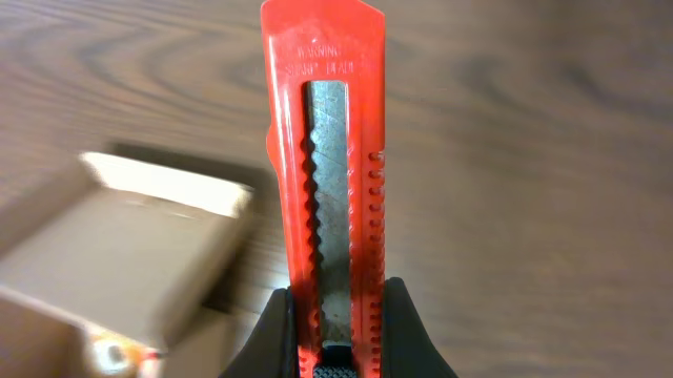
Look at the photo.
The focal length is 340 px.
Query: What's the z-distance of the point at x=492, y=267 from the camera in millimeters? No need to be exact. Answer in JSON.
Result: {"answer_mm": 275}
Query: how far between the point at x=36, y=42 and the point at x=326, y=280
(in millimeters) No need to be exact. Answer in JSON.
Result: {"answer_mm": 541}
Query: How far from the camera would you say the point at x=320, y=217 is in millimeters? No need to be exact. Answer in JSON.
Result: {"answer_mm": 78}
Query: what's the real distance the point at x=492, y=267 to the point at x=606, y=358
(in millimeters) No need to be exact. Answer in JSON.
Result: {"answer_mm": 100}
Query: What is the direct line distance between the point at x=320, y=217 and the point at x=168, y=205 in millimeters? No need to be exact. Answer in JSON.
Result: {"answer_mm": 324}
